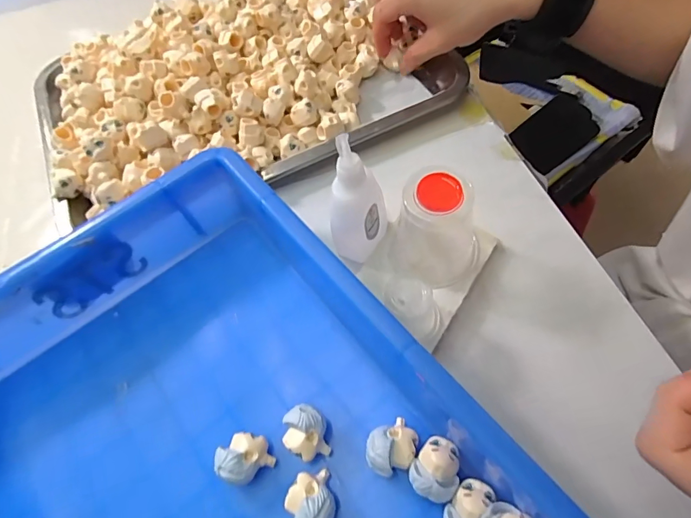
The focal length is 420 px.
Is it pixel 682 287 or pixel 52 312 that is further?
pixel 682 287

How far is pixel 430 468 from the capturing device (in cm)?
20.6

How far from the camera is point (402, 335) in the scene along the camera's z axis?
0.671ft

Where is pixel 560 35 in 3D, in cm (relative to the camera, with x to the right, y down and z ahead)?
(16.6, -17.2, 31.4)

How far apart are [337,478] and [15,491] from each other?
178 mm

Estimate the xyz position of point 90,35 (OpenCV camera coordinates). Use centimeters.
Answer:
(-34.1, -30.0, 58.3)

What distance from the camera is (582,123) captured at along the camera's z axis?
0.560m

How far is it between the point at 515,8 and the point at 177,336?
1.086ft

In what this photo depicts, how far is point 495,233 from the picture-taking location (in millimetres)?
292

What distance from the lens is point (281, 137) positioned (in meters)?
0.346

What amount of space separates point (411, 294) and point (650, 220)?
783mm

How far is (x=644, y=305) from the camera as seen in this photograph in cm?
34.5

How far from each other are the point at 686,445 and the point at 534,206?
0.195 metres

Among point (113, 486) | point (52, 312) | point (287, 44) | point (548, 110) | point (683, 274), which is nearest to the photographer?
point (113, 486)

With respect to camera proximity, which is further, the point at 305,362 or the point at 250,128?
the point at 250,128

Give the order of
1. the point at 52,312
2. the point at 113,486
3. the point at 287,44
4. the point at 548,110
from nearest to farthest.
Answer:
1. the point at 113,486
2. the point at 52,312
3. the point at 287,44
4. the point at 548,110

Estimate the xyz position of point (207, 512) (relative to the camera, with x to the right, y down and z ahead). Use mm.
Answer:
(-72, 133, 227)

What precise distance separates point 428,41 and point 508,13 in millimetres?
65

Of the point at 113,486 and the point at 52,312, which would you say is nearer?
the point at 113,486

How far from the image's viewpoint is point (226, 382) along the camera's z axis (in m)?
0.260

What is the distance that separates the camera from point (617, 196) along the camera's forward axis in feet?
2.701

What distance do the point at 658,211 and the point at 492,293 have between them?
74.7cm

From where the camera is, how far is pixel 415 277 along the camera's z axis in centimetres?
27.2
